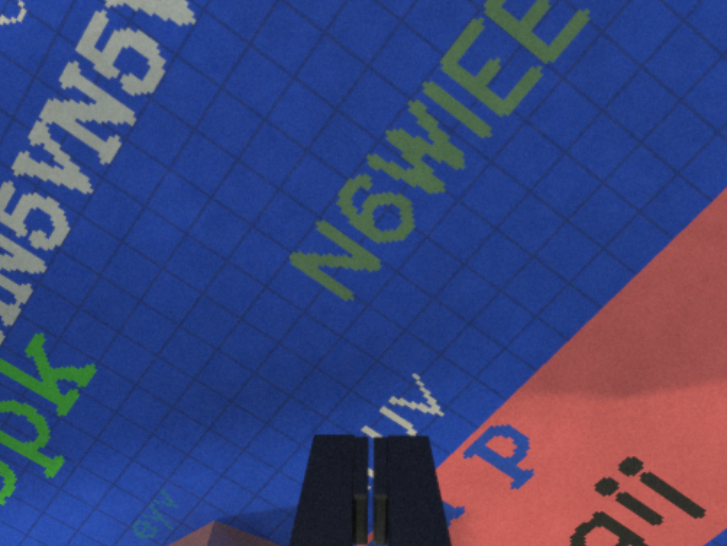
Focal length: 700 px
How far are pixel (524, 202) and pixel (173, 147) from each other in cm? Leave out the unit. -> 5.7
How far are pixel (144, 529) and pixel (25, 343) from each other in cm? Leave out the unit. -> 4.7
How far are pixel (477, 177) and pixel (723, 467) from each other in cm? Leave out the unit. -> 7.5
Please tell me the depth of pixel (173, 147) as seen from the camera. Measure in cm. Leave out the unit. -> 11.2
